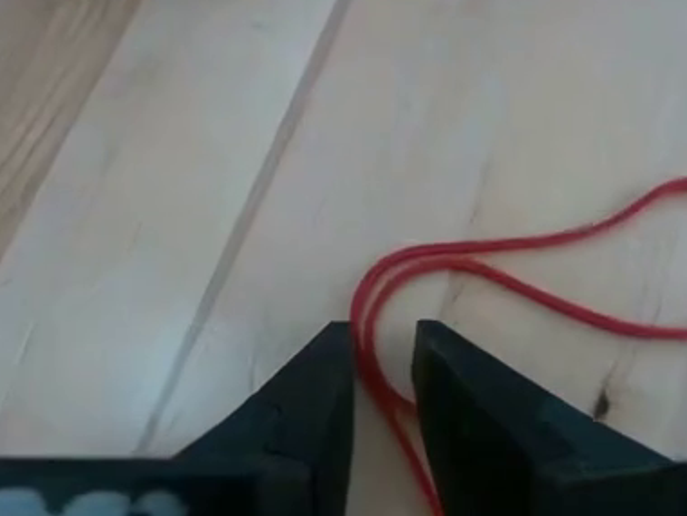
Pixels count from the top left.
- range to the point at [604, 19] (centimetres): 12.0
- range to the point at [537, 411] (centimetres): 7.1
- range to the point at [154, 9] (centimetres): 12.7
- range to the point at [478, 263] (centimetres): 10.7
